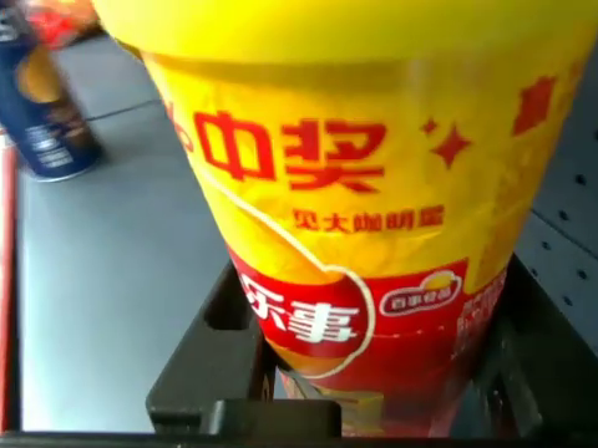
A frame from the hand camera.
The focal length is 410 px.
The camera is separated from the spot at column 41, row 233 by 12.8 in.
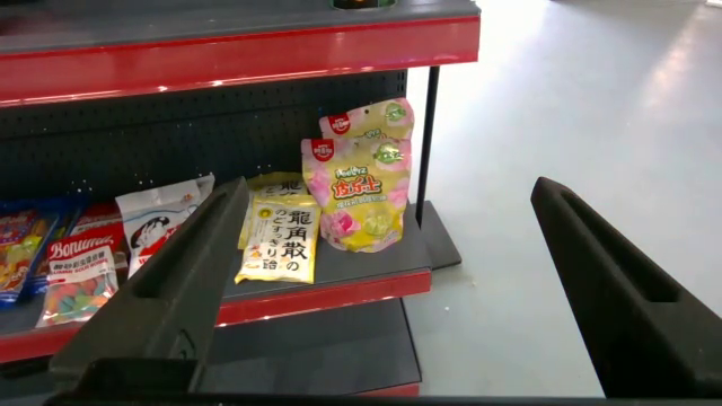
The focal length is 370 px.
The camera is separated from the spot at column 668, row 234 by 51.0 in.
